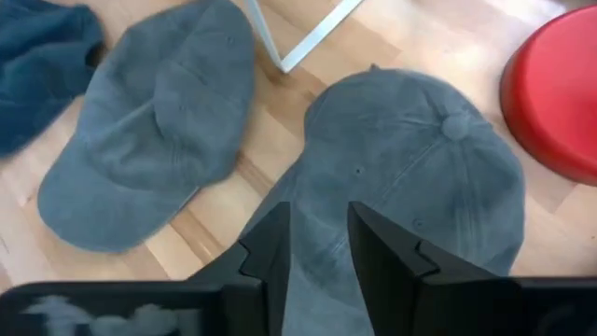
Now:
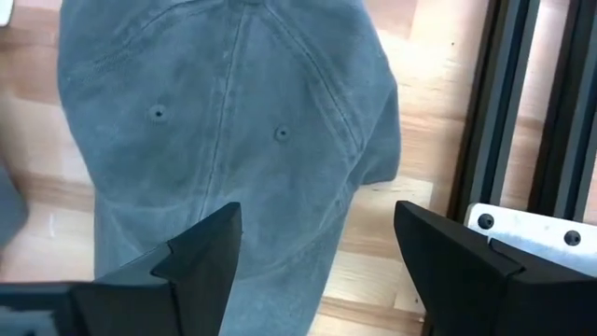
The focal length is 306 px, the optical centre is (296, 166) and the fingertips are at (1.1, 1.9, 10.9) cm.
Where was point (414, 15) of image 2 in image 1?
[564, 199]
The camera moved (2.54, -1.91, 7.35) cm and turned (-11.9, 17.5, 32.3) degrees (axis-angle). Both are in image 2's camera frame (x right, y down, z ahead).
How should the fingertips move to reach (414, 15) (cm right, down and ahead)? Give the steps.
Match in image 1: (564, 199)
Lens distortion: small
With the camera's turn undone = (564, 199) rotated by (11.9, -17.5, -32.3) degrees = (406, 33)
Disparity in y = 33 - 15 = 18 px
Pixels from centre = 33 - 166 = -133 px
Depth = (focal length · move down - pixels from centre · move ahead) / disparity = (306 · (-1.91) - (-133) · 7.35) / 18 = (-584.46 - (-977.55)) / 18 = 393.09 / 18 = 21.8 cm
Right of the camera ≈ 8.6 cm
Down from the camera ≈ -10.9 cm
Offset = (right, down, depth) - fingertips = (8.6, -10.9, 21.8) - (1.1, 1.9, 10.9) = (7.5, -12.8, 10.9) cm
Between the fingers? no
